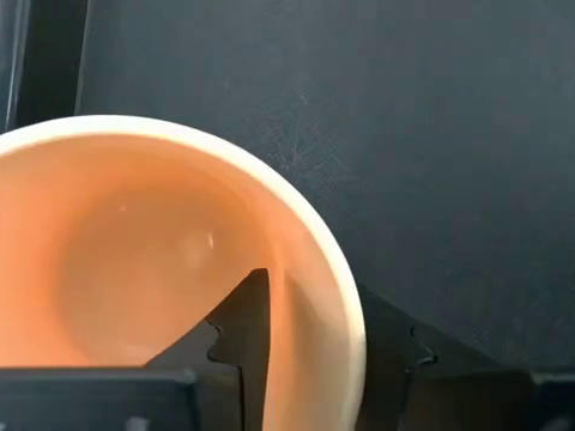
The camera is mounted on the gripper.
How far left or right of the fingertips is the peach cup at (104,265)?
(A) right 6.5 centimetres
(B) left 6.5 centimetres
(B) left 6.5 centimetres
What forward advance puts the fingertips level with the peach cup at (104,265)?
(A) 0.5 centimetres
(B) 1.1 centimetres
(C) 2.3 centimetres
(C) 2.3 centimetres
